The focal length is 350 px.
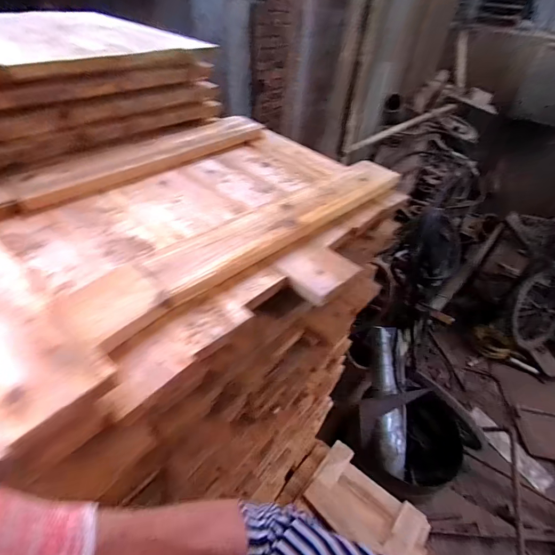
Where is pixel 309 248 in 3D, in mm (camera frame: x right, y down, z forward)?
(45, -40, 486)

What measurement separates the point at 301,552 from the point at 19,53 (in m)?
0.807

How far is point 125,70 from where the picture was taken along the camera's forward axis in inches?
25.32

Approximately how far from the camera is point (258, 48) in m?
2.272

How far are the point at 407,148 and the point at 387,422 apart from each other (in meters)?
1.648

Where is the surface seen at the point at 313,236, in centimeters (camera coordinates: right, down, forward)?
(5.3, -5.9, 50.7)

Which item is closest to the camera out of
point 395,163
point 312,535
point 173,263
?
point 312,535

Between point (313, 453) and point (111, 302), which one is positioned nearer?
point (111, 302)

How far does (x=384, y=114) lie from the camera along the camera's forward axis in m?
2.291

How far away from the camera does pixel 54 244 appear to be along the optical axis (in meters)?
0.446

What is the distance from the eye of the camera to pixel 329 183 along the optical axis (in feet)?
2.016

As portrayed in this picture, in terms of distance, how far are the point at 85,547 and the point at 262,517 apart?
157mm

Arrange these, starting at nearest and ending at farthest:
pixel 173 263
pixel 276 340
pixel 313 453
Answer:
pixel 173 263 → pixel 276 340 → pixel 313 453

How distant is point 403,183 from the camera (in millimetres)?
2213

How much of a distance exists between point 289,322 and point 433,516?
72.25 inches

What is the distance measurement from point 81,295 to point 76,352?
0.080 meters

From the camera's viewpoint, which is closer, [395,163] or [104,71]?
[104,71]

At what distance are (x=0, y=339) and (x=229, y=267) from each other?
0.223 metres

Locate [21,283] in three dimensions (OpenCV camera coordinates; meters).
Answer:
(-0.253, 0.006, 0.353)

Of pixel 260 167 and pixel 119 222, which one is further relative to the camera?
pixel 260 167

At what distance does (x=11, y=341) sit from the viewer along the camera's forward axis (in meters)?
0.295

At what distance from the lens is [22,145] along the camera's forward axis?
57.5 cm

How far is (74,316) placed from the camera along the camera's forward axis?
326 mm
